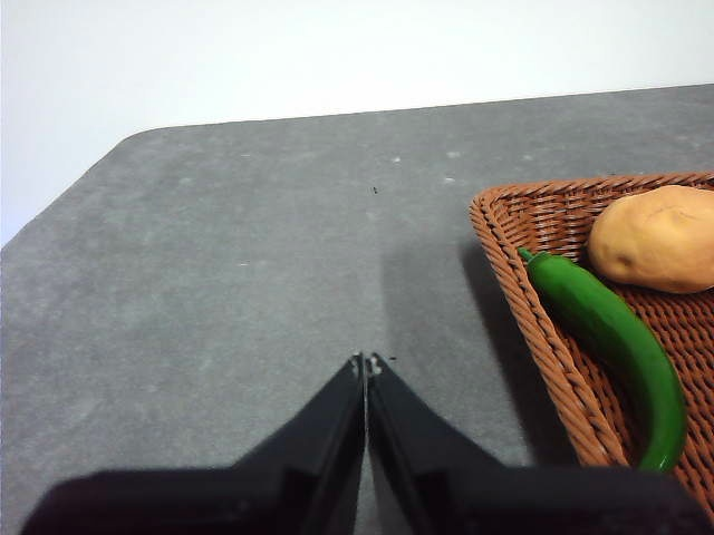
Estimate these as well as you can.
1. Straight-line distance, the potato near (656, 236) to the point at (116, 198)?
It's about 494 millimetres.
2. How far is the potato near (656, 236) from where the picture was taken?
About 286 millimetres.
3. What's the as-the-crow-flies distance from the point at (214, 156) to the wicker basket near (524, 300)?
That's roughly 484 millimetres.
4. So how far away from us is the wicker basket near (524, 300) in this picture?
Looks like 254 millimetres.
